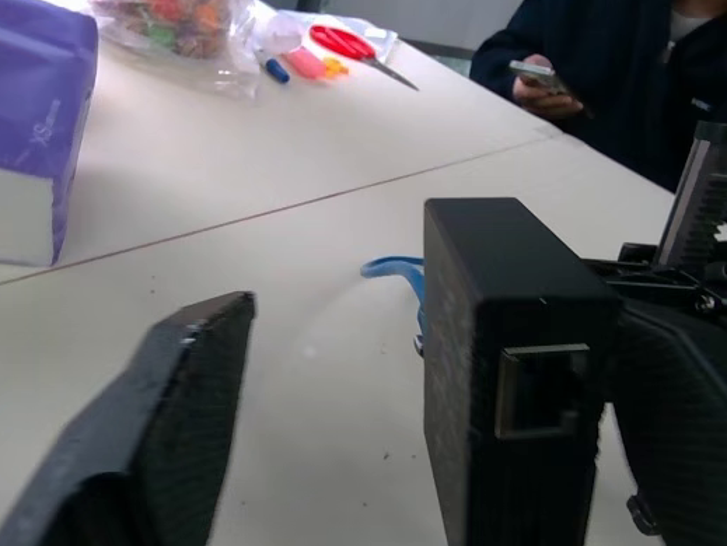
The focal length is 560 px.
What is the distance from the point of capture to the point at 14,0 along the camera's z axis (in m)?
0.242

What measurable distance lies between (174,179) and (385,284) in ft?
0.453

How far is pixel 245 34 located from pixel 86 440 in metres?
0.484

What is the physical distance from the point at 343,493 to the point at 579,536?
5.15 inches

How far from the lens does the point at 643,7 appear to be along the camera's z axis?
81.2 centimetres

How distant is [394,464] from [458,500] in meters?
0.138

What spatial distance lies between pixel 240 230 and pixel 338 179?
10.7 centimetres

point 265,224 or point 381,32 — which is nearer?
point 265,224

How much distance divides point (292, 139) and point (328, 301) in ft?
0.586

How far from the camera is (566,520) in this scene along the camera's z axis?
8.0 cm

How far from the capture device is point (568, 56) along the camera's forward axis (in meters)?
0.863

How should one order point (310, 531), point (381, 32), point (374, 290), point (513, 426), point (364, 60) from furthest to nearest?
point (381, 32)
point (364, 60)
point (374, 290)
point (310, 531)
point (513, 426)

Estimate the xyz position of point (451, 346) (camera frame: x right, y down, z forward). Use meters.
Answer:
(0.014, 0.012, 0.086)

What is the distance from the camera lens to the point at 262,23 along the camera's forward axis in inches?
19.40

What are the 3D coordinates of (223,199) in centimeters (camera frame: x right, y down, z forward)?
(-8.2, -4.3, 32.5)

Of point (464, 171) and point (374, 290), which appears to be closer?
point (374, 290)

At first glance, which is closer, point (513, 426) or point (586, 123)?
point (513, 426)

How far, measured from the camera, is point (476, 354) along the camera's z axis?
7.3cm

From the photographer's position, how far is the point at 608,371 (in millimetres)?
74

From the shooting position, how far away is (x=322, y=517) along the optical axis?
0.622 feet

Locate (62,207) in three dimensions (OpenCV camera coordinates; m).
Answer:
(-0.122, -0.026, 0.224)

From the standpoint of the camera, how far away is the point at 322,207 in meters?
0.354

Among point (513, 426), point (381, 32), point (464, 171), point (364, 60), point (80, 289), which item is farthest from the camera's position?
point (381, 32)
